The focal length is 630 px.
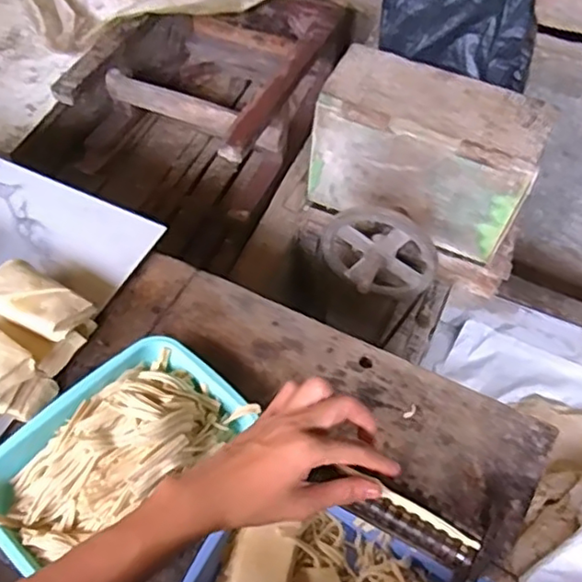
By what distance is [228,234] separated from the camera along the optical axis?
1.464m

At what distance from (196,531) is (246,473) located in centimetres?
5.5

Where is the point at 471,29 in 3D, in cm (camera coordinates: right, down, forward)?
(27.1, -38.4, 106.2)

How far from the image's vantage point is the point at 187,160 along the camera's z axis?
1614mm

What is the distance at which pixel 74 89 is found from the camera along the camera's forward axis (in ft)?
4.586

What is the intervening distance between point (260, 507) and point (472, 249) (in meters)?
0.815

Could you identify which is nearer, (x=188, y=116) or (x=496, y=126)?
(x=496, y=126)

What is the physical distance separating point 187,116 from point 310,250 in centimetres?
46.3

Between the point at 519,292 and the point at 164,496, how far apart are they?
4.840ft

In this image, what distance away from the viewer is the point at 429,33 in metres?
1.097

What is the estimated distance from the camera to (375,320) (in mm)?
1297

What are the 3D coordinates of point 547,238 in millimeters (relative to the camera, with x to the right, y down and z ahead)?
(807, -145, 2100)

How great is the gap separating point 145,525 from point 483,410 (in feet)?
1.687

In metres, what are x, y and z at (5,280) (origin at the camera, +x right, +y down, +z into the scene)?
(-0.365, -0.009, 0.800)

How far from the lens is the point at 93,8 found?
5.111ft

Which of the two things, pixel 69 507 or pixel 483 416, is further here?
pixel 483 416

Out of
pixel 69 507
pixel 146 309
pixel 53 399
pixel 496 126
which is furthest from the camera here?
pixel 496 126

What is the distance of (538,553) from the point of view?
1.327m

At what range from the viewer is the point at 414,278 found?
1.107 meters

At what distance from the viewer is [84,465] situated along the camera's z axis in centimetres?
68.5

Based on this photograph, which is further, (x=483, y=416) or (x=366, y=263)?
(x=366, y=263)

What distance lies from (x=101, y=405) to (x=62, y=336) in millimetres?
104

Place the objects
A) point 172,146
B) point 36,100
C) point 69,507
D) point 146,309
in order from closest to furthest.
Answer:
point 69,507 → point 146,309 → point 36,100 → point 172,146
